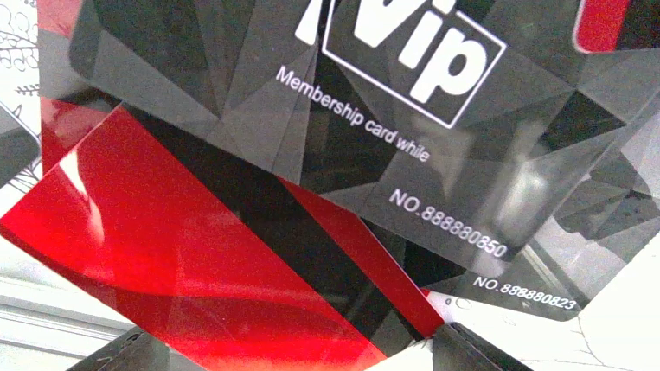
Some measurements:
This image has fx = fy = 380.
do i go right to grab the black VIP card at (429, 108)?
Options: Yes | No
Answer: Yes
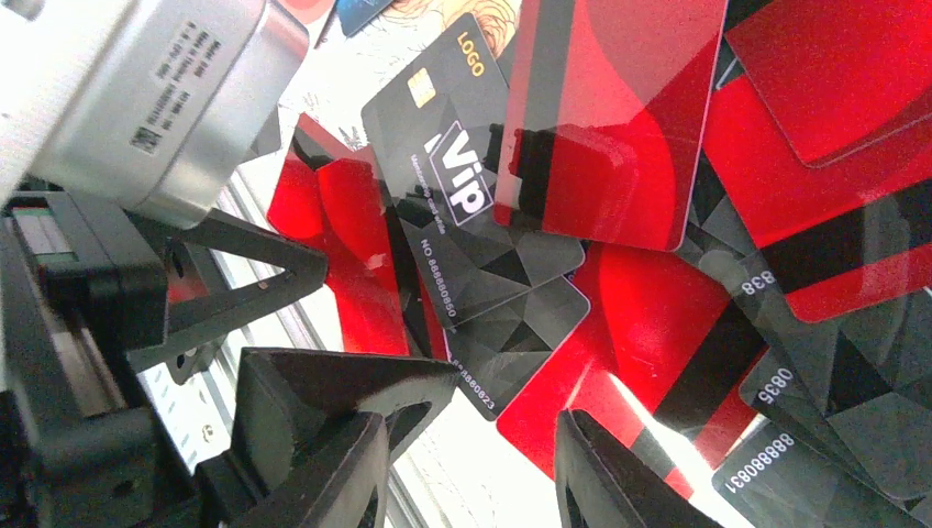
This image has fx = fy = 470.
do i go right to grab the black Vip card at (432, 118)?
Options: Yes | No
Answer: No
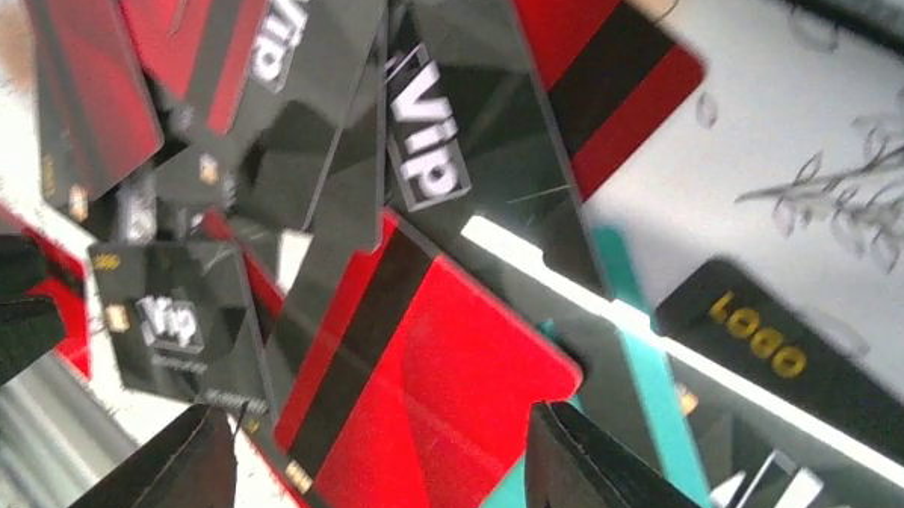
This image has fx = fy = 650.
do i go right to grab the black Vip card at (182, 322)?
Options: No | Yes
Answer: No
